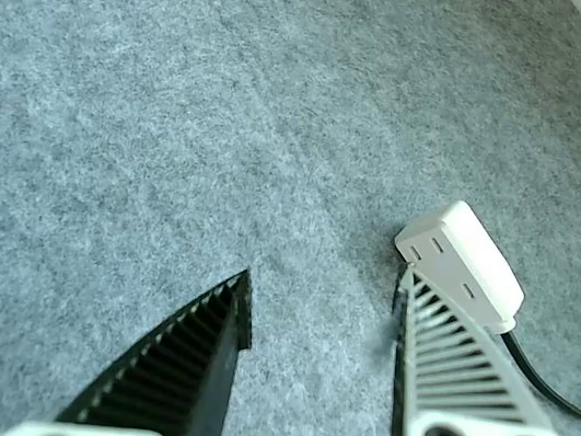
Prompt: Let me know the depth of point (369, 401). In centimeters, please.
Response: 18.5 centimeters.

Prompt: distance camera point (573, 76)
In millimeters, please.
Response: 341 millimeters.

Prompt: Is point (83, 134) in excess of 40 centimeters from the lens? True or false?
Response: False.

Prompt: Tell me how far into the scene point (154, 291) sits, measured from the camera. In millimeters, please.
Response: 169 millimeters.

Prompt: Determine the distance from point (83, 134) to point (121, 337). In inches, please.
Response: 3.0 inches.

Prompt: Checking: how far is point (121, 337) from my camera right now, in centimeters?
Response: 15.9 centimeters.

